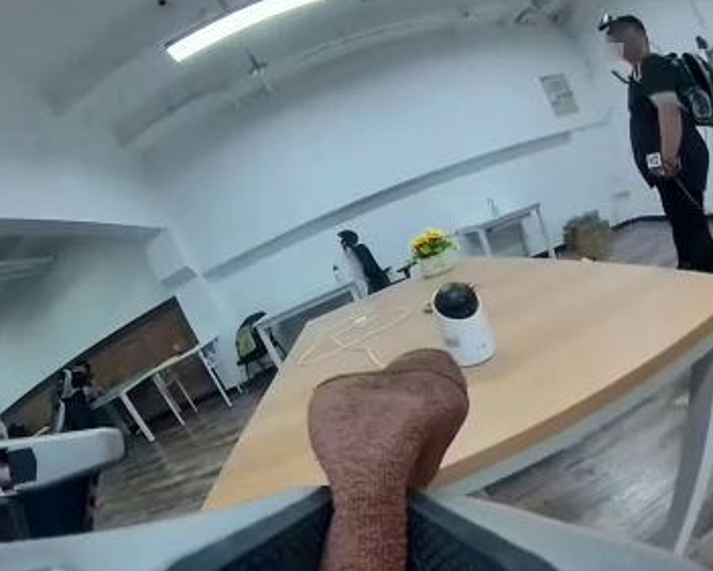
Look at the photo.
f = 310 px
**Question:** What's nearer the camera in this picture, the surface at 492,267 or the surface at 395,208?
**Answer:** The surface at 492,267

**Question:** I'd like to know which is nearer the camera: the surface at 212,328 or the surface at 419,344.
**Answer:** The surface at 419,344

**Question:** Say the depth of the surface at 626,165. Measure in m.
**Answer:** About 3.23 meters

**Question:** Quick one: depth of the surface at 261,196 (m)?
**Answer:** About 3.39 meters

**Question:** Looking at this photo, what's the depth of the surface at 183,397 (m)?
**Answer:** About 3.58 meters

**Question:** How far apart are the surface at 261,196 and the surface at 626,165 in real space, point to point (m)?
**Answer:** About 4.66 meters

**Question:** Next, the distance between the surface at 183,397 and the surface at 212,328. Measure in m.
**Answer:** About 1.09 meters

